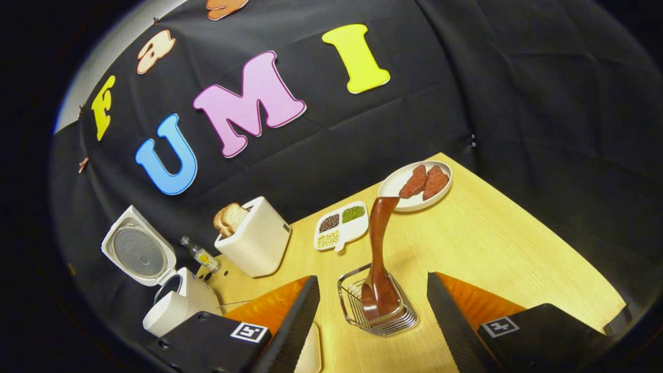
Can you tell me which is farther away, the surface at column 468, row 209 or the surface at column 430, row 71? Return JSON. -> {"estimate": "surface at column 430, row 71"}
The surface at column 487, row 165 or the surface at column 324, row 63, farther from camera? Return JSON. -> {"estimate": "surface at column 487, row 165"}
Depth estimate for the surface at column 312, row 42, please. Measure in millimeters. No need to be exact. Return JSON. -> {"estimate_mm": 583}
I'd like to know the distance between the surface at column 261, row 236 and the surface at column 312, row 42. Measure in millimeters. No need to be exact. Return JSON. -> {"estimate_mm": 702}
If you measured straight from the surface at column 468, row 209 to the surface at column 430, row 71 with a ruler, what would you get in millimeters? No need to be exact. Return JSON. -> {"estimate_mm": 604}
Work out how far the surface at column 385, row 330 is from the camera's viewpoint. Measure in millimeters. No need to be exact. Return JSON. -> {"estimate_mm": 213}
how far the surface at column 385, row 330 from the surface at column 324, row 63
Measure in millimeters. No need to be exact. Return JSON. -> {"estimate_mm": 787}
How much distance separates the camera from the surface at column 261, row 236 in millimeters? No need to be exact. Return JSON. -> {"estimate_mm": 543}
